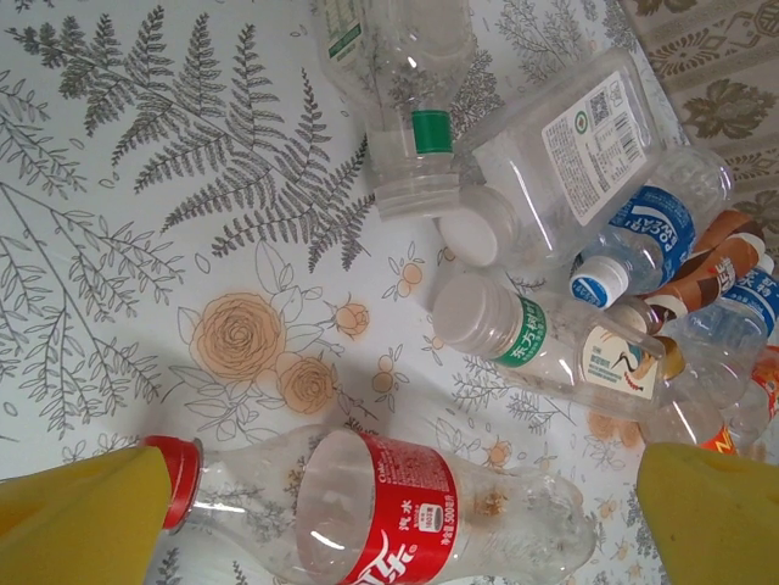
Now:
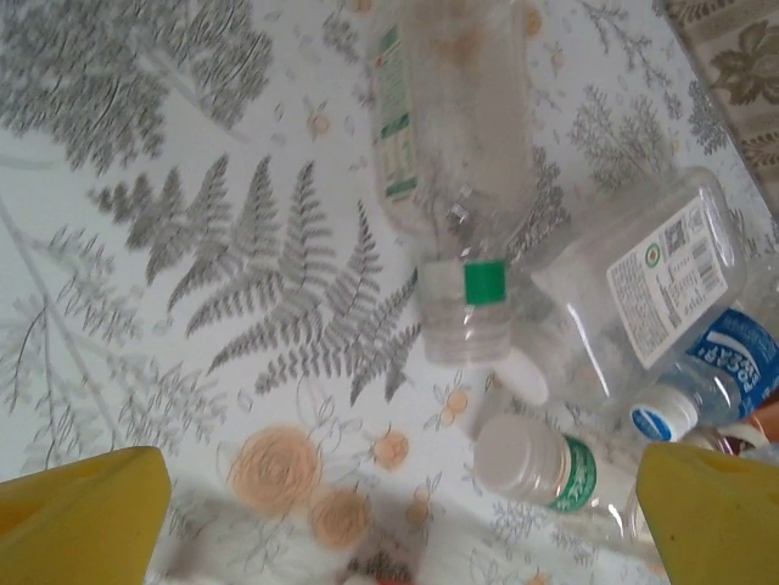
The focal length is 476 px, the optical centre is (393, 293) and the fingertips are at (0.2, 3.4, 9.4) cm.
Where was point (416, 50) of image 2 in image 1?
out of view
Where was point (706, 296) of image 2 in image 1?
[629, 166]
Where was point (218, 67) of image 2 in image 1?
out of view
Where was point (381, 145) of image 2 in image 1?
[322, 7]
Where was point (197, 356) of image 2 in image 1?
[149, 215]
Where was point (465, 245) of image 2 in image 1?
[411, 95]
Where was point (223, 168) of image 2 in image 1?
[159, 21]
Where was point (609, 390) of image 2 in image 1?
[551, 244]
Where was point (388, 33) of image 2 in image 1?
out of view
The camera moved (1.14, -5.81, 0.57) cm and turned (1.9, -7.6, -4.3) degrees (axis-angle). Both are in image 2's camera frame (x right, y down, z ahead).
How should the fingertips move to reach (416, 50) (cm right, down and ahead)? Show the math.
Match in image 1: out of view, so can't triangulate
Estimated depth ≈ 18.5 cm
Right of the camera = (x - centre x) * depth / focal length = (416 - 393) * 18.5 / 476 = 0.9 cm
Down from the camera = (y - centre y) * depth / focal length = (50 - 293) * 18.5 / 476 = -9.4 cm
Offset = (right, down, depth) - fingertips = (0.9, -9.4, 18.5) - (0.2, 3.4, 9.4) = (0.7, -12.8, 9.1) cm
Between the fingers? no
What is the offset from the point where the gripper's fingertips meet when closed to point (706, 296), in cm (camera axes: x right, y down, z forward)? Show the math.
Match in image 1: (629, 166)
Lens distortion: small
Without the rotation = (629, 166) rotated by (-1.9, 7.6, 4.3) degrees = (721, 195)
Disparity in y = 195 - 296 = -101 px
Pixels from centre = 195 - 293 = -98 px
Depth = (focal length * move down - pixels from centre * move ahead) / disparity = (476 * (-5.81) - (-98) * 0.57) / (-101) = (-2765.56 - (-55.86)) / (-101) = -2709.7 / (-101) = 26.8 cm
Right of the camera ≈ 17.9 cm
Down from the camera ≈ 0.2 cm
Offset = (right, down, depth) - fingertips = (17.9, 0.2, 26.8) - (0.2, 3.4, 9.4) = (17.7, -3.2, 17.4) cm
Between the fingers? no
